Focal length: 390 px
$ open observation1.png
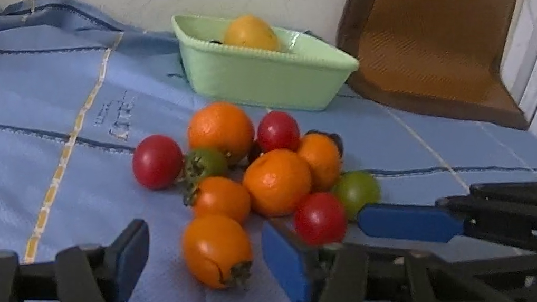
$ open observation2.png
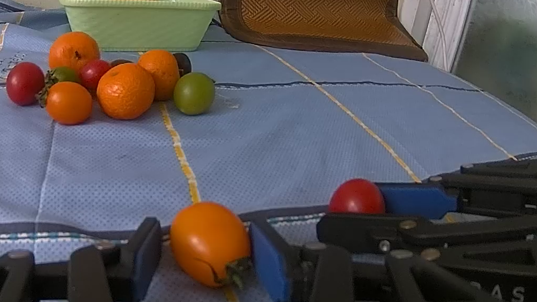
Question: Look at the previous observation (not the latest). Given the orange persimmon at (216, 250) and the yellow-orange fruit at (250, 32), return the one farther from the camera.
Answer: the yellow-orange fruit

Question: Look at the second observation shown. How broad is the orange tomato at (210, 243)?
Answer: 2.9 centimetres

